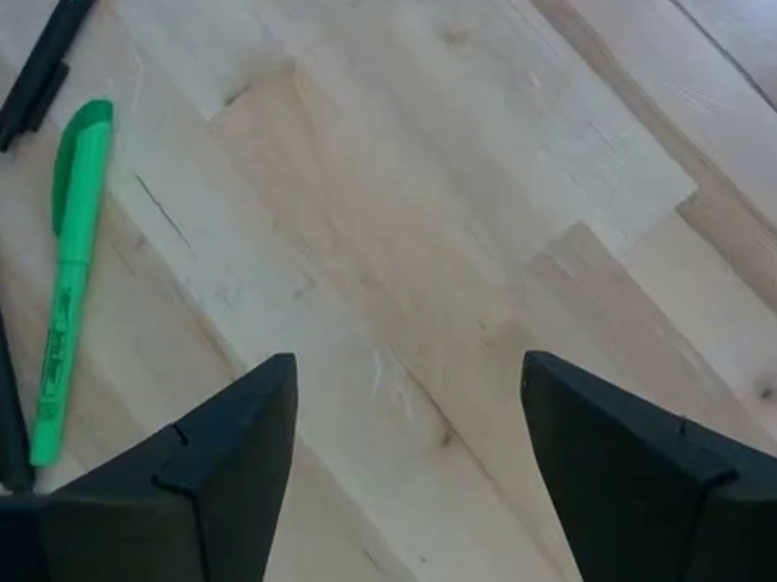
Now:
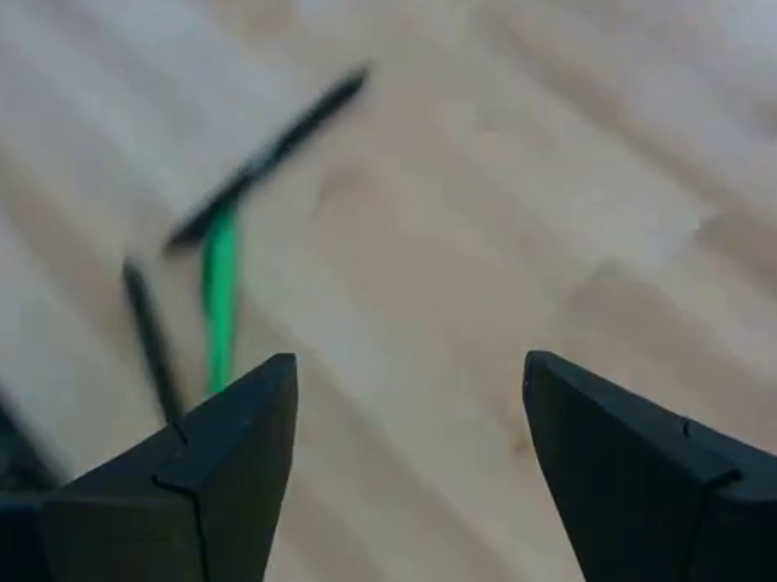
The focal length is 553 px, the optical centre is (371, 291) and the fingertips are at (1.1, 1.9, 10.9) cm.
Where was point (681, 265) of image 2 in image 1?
[654, 245]
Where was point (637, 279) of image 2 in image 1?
[603, 254]
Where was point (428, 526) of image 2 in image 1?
[322, 525]
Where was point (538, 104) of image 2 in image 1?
[517, 26]
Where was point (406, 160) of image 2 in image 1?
[347, 67]
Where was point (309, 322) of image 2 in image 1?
[196, 260]
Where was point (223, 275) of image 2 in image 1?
[84, 188]
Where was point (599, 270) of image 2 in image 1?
[562, 238]
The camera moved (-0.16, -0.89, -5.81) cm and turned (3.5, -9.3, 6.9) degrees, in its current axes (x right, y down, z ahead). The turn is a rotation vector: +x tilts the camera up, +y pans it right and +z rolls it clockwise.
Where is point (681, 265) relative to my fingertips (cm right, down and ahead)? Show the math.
Match in image 1: (654, 245)
Lens distortion: small
With the camera's turn undone = (654, 245) rotated by (-3.5, 9.3, -6.9) degrees = (770, 233)
Shift in x = 770 - 681 = 89 px
Pixels from centre = 770 - 371 = 399 px
Depth = (focal length · move right - pixels from centre · move ahead) / shift = (553 · (-0.16) - 399 · (-5.81)) / 89 = (-88.48 - (-2318.19)) / 89 = 2229.71 / 89 = 25.1 cm
Right of the camera = (x - centre x) · depth / focal length = (681 - 371) · 25.1 / 553 = 14.1 cm
Down from the camera = (y - centre y) · depth / focal length = (265 - 291) · 25.1 / 553 = -1.2 cm
From the fingertips = (right, down, depth) - fingertips = (14.1, -1.2, 25.1) - (1.1, 1.9, 10.9) = (13.0, -3.1, 14.2) cm
Would the fingertips close on that exact spot? no
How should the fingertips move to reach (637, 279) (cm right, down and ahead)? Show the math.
Match in image 1: (603, 254)
Lens distortion: small
With the camera's turn undone = (603, 254) rotated by (-3.5, 9.3, -6.9) degrees = (711, 251)
Shift in x = 711 - 637 = 74 px
Pixels from centre = 711 - 371 = 340 px
Depth = (focal length · move right - pixels from centre · move ahead) / shift = (553 · (-0.16) - 340 · (-5.81)) / 74 = (-88.48 - (-1975.4)) / 74 = 1886.92 / 74 = 25.5 cm
Right of the camera = (x - centre x) · depth / focal length = (637 - 371) · 25.5 / 553 = 12.3 cm
Down from the camera = (y - centre y) · depth / focal length = (279 - 291) · 25.5 / 553 = -0.6 cm
From the fingertips = (right, down, depth) - fingertips = (12.3, -0.6, 25.5) - (1.1, 1.9, 10.9) = (11.2, -2.5, 14.6) cm
Would the fingertips close on that exact spot? no
